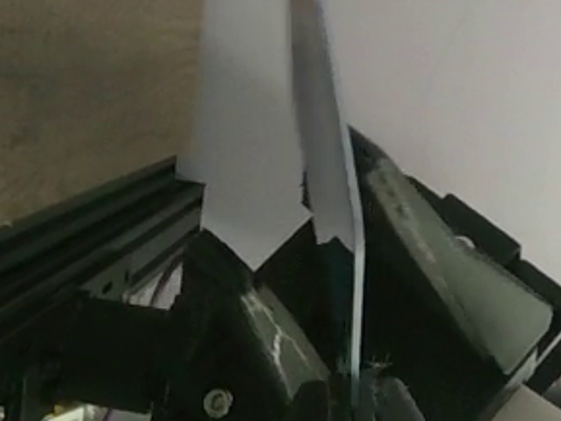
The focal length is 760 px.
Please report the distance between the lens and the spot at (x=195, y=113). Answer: It's about 28.4 in away.
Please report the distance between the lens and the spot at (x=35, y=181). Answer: It's about 17.1 in away.
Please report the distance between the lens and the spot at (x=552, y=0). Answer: It's about 26.5 in away.
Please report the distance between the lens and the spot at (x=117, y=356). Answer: It's about 17.6 in away.
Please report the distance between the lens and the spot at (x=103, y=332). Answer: It's about 17.9 in away.
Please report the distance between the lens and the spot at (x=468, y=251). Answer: It's about 6.2 in away.
